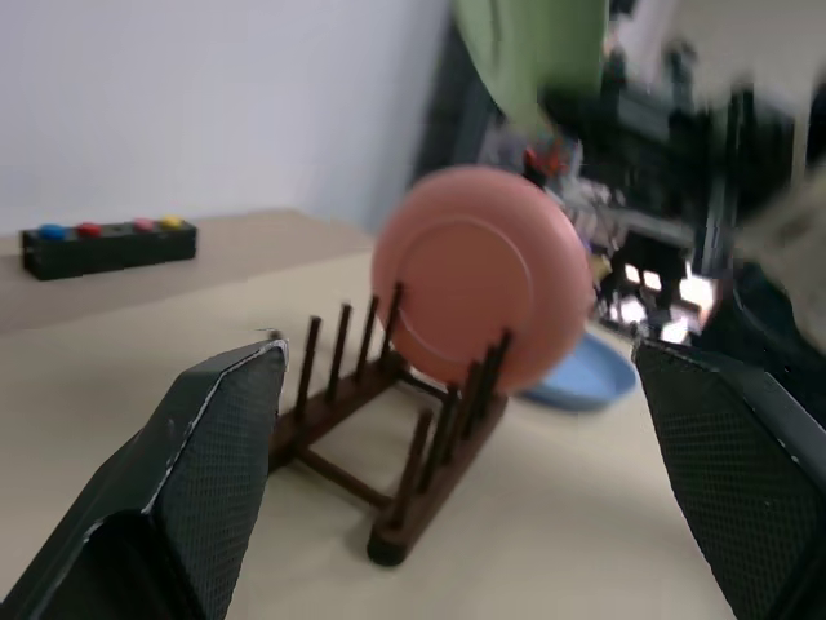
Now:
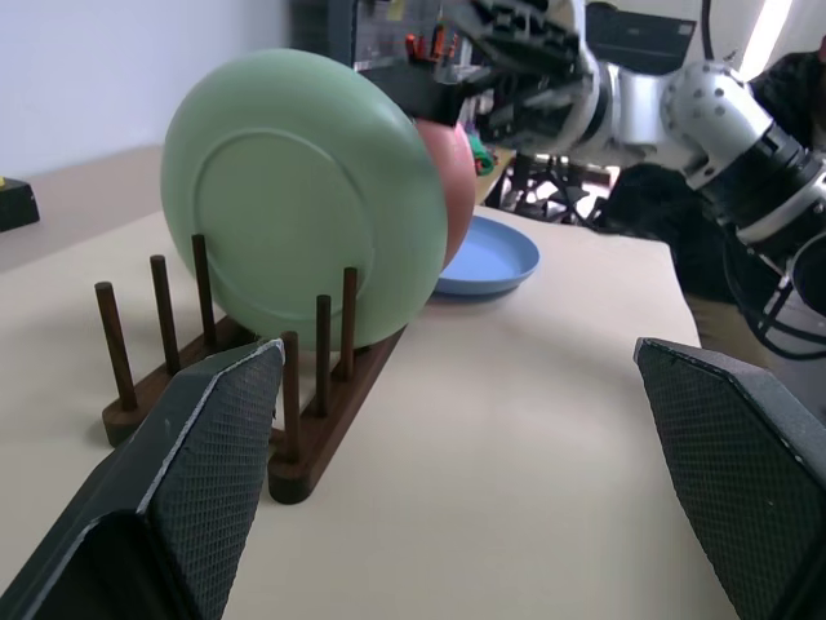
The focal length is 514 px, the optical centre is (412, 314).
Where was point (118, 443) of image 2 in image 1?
hidden
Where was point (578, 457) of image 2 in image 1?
[663, 595]
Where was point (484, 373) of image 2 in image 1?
[573, 486]
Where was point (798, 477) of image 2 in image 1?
on the gripper
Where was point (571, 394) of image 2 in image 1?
[658, 528]
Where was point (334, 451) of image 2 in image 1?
[428, 527]
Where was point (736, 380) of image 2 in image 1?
on the gripper
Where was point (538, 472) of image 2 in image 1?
[621, 599]
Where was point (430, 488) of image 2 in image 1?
[514, 587]
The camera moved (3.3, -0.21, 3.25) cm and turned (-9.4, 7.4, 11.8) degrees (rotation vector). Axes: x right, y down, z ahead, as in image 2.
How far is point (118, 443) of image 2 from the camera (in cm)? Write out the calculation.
Match in image 1: hidden, so can't triangulate
Depth by eye ≈ 27.4 cm
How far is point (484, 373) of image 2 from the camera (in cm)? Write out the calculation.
Match in image 1: (573, 486)
Lens distortion: small
Without the rotation = (573, 486) rotated by (9.4, -7.4, -11.8) degrees = (520, 366)
Disparity in x = 520 - 484 = 36 px
Pixels from centre = 520 - 412 = 108 px
Depth = (focal length * move right - pixels from centre * move ahead) / disparity = (514 * 3.3 - 108 * 3.25) / 36 = (1696.2 - 351) / 36 = 1345.2 / 36 = 37.4 cm
